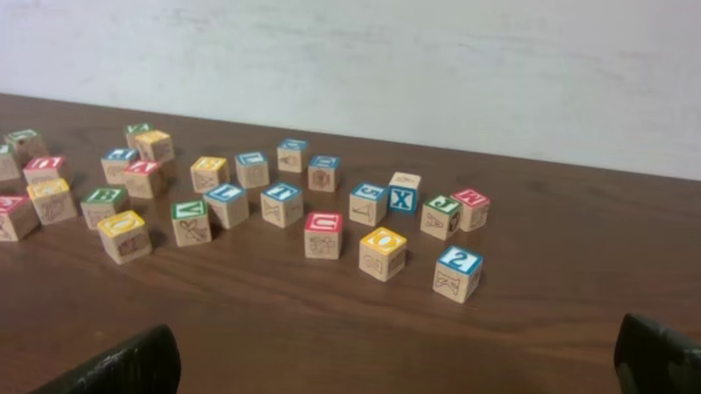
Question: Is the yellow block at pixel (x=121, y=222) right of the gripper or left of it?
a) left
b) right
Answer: a)

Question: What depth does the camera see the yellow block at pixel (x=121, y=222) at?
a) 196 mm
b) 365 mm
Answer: b)

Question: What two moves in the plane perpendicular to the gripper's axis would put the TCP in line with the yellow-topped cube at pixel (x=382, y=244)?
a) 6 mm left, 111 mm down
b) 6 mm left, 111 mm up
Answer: a)

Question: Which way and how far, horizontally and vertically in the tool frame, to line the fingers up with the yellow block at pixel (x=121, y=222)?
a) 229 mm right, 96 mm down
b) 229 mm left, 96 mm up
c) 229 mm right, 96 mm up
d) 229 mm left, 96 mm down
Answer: d)

